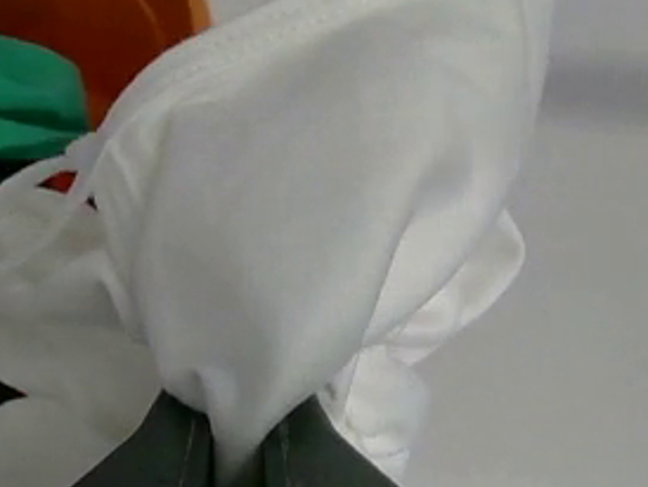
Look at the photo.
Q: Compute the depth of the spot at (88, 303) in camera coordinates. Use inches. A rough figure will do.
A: About 6 in.
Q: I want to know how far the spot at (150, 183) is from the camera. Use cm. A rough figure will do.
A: About 13 cm.
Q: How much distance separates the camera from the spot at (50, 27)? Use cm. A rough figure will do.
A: About 47 cm.
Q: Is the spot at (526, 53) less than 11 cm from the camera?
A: No.
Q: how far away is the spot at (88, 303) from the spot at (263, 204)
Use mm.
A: About 37 mm.
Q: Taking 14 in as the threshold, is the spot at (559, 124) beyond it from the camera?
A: Yes.
